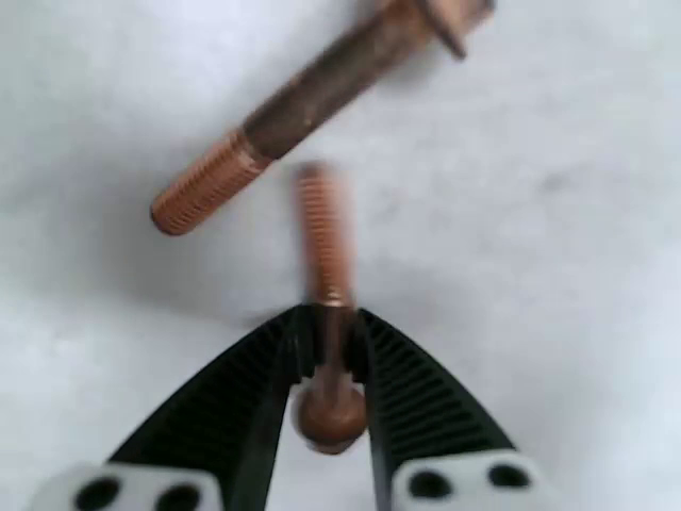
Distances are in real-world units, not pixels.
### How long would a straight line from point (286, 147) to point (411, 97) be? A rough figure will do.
3 cm.

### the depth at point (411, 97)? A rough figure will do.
11 cm.

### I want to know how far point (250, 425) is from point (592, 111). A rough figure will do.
10 cm.

